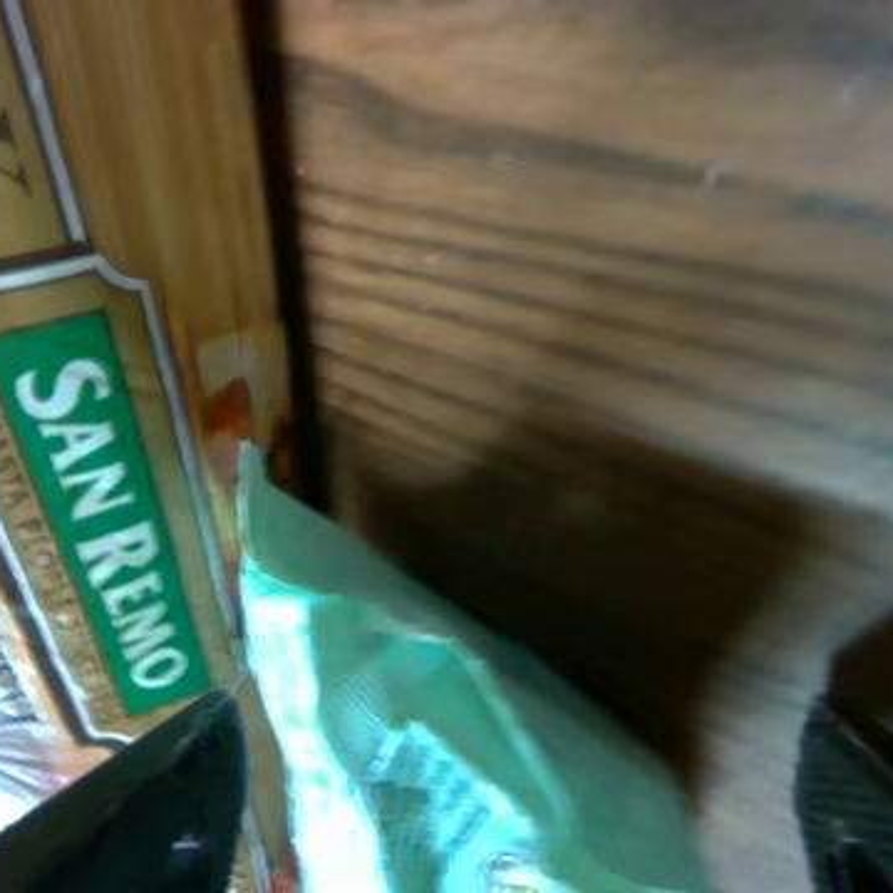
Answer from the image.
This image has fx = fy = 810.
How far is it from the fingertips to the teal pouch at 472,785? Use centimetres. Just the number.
0.7

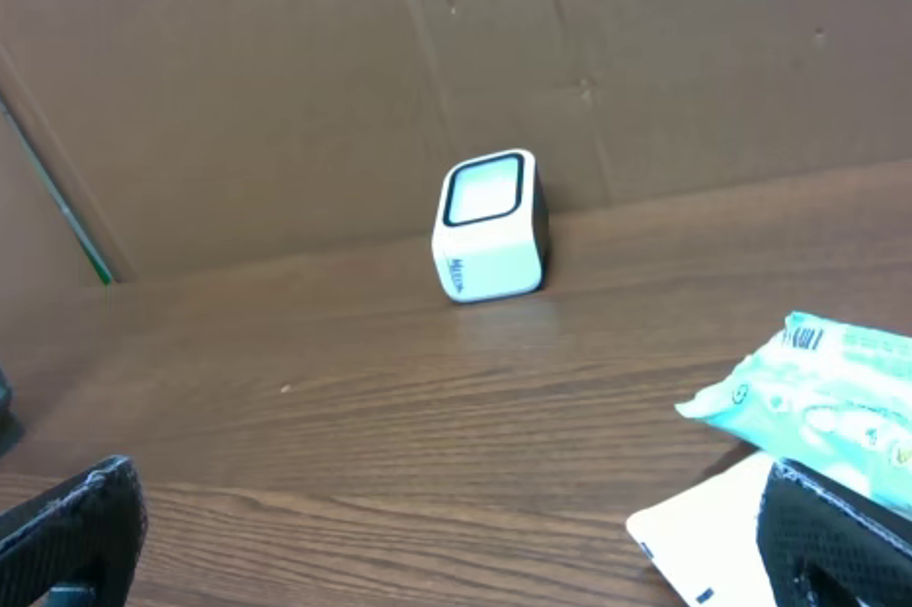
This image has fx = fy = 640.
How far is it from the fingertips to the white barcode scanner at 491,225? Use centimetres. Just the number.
44.2

